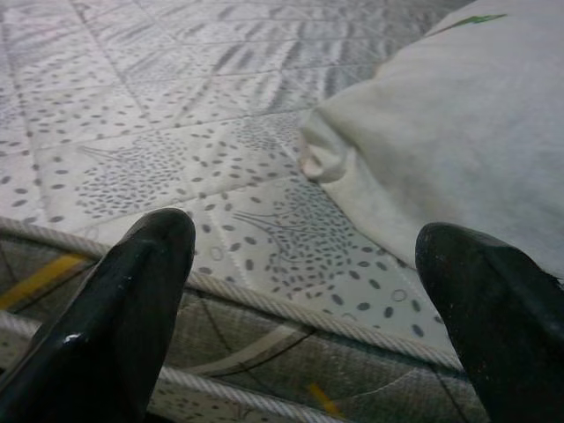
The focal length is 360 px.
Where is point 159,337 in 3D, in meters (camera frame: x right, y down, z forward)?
(-0.027, 0.027, 0.077)

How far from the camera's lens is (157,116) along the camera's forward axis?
0.349 meters

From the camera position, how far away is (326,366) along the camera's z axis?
219mm

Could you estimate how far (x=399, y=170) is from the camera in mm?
259

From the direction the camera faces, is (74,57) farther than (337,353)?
Yes

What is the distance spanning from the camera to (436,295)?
9.1 centimetres

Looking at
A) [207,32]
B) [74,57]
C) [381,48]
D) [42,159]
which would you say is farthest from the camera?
[381,48]

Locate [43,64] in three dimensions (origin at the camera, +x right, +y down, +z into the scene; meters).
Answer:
(-0.266, -0.161, 0.392)

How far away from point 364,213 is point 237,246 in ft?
0.331

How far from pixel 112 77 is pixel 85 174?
17.1cm

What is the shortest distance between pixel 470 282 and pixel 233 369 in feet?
0.623

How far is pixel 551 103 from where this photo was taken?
0.700 feet

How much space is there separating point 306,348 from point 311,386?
0.094ft

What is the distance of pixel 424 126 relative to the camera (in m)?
0.247

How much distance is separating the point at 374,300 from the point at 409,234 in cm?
5.7

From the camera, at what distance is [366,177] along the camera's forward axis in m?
0.279

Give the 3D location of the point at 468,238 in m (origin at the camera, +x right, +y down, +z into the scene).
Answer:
(0.043, 0.006, 0.084)

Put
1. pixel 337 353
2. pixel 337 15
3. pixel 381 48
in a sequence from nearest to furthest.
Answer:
pixel 337 353 → pixel 381 48 → pixel 337 15

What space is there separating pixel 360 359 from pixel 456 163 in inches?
5.45

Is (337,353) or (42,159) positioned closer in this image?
(337,353)

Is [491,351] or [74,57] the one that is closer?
[491,351]

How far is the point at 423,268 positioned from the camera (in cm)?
9.9

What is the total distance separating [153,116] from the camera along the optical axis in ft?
1.144
